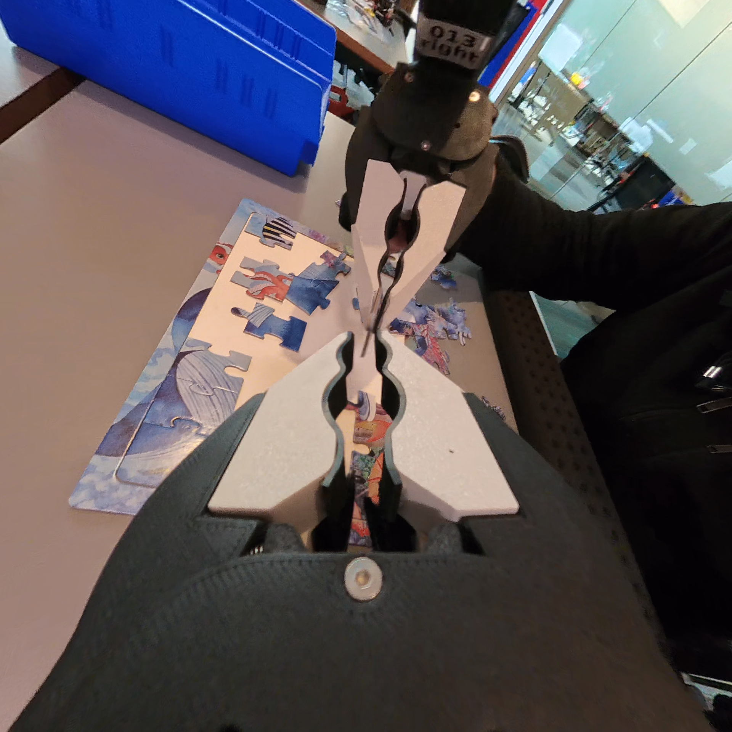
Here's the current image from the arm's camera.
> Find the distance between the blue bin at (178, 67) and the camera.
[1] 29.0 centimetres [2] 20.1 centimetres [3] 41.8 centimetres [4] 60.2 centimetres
1
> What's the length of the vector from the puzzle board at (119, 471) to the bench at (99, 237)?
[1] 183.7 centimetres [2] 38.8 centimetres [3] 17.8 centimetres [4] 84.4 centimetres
3
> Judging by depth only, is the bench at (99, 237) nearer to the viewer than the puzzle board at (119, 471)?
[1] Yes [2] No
2
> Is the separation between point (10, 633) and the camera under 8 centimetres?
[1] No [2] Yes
1
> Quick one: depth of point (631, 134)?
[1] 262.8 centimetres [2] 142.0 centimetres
1
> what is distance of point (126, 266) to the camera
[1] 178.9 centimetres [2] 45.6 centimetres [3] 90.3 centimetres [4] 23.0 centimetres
4
